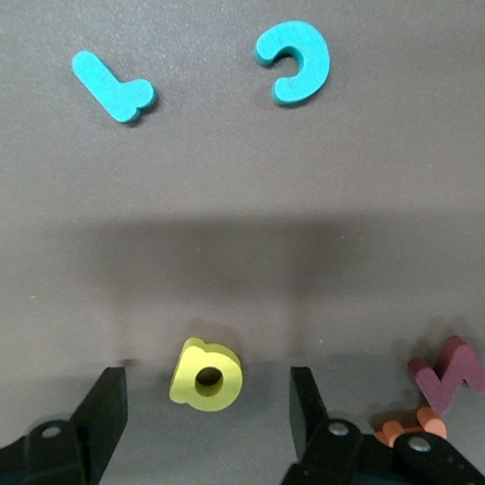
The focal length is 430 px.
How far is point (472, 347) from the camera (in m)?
0.165
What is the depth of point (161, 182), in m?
0.148
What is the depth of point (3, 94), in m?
0.141
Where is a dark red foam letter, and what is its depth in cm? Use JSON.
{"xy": [449, 373], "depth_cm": 15.8}
